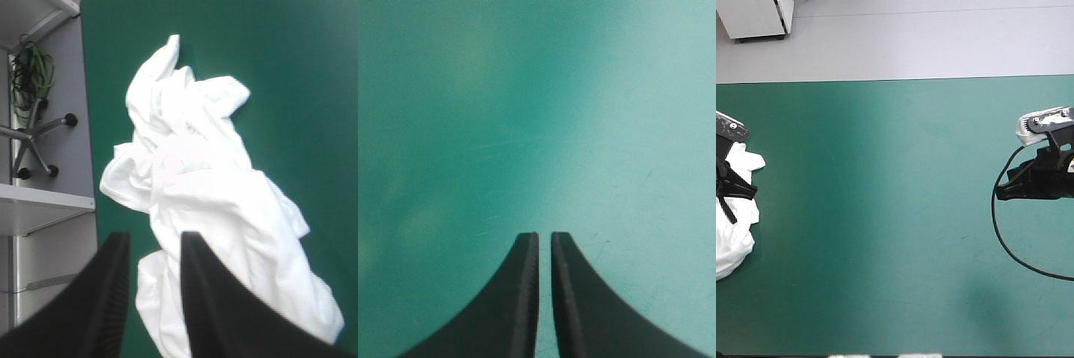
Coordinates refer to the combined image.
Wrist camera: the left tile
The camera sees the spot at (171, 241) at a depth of 406mm.
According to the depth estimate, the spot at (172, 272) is 392mm from the camera.
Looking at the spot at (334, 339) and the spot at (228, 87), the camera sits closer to the spot at (334, 339).
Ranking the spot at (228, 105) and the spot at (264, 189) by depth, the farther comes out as the spot at (228, 105).
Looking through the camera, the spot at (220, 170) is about 383mm away.
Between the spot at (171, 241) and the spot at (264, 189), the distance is 118mm.
